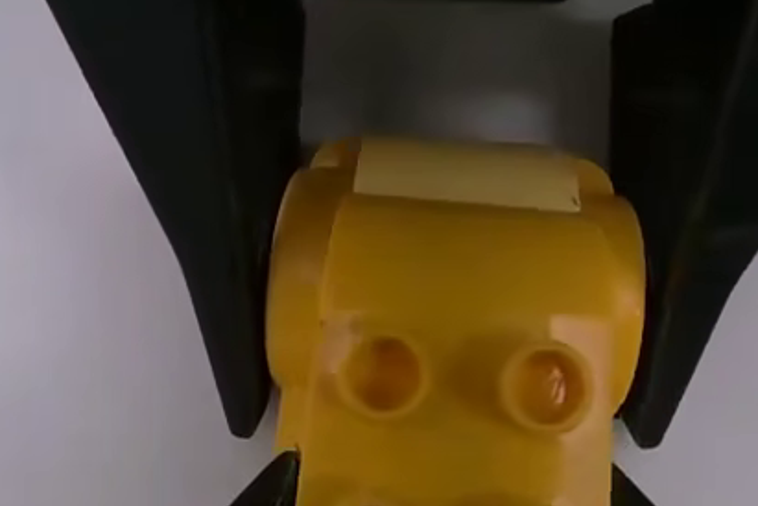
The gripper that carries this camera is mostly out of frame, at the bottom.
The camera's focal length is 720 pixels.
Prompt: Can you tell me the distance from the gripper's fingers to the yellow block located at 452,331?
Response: about 0.026 m

